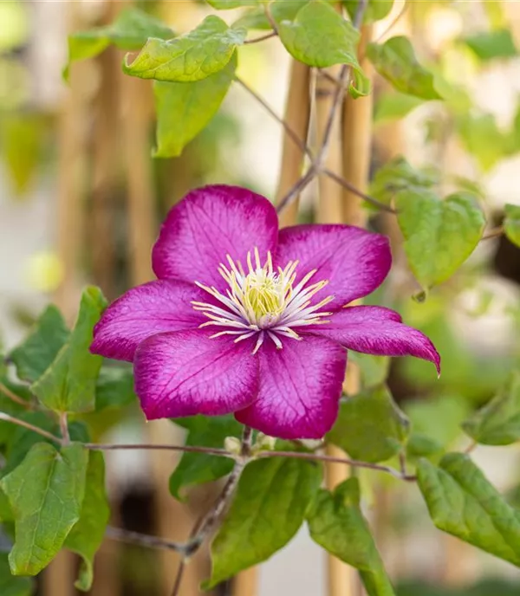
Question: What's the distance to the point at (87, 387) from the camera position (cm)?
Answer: 50.8

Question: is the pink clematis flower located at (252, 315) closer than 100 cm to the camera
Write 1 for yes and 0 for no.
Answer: 1

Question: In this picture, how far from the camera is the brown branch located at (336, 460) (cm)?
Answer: 50.0

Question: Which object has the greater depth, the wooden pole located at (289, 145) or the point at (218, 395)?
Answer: wooden pole located at (289, 145)

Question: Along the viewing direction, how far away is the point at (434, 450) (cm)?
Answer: 55.6

